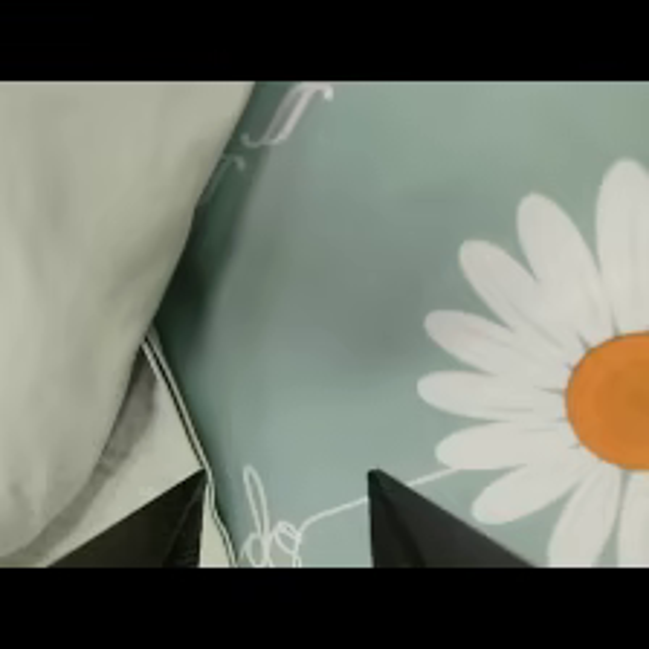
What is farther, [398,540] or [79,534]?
[79,534]

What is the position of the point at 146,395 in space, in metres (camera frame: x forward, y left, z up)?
(0.275, 0.056, -0.014)

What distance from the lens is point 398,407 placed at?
215 millimetres

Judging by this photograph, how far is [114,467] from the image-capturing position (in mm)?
300

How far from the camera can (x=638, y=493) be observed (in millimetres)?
188

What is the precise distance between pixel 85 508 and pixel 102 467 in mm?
29

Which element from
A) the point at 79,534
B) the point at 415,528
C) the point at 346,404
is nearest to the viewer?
the point at 415,528

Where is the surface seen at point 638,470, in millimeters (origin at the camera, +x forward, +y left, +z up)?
(185, -99, -31)

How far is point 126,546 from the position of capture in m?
0.139

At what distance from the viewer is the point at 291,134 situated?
0.203 metres

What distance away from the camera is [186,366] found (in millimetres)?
253

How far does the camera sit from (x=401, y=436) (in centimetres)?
21.8

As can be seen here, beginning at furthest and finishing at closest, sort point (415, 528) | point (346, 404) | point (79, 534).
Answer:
point (79, 534), point (346, 404), point (415, 528)

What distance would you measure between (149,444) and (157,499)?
119 mm

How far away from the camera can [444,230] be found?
7.58 inches

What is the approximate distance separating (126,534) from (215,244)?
0.375ft

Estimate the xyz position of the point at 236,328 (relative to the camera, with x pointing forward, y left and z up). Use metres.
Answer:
(0.237, 0.016, 0.011)

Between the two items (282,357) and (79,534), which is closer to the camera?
(282,357)

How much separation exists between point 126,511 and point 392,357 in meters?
0.159

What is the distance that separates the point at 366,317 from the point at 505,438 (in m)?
0.057

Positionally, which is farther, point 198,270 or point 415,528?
point 198,270

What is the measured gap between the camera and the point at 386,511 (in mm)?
173

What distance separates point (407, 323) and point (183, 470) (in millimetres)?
123
